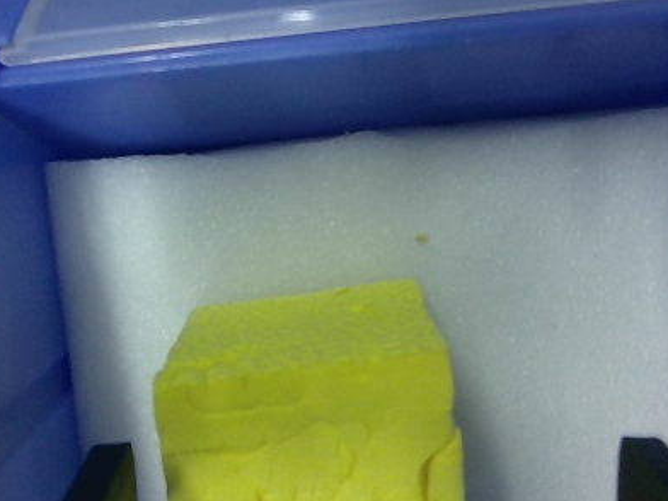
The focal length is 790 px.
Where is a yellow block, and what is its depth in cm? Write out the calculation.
Position in the image: (310, 438)
Edges: (166, 468), (455, 428)
Apparent size = √((455 − 166)² + (468 − 428)²) = 292 px
Real size ≈ 5.6 cm
Distance from the camera = focal length × real size ÷ apparent size = 790 × 5.6 ÷ 292 = 15.2 cm
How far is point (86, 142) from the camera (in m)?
0.203
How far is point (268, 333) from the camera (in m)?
0.173
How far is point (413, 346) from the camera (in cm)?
15.2
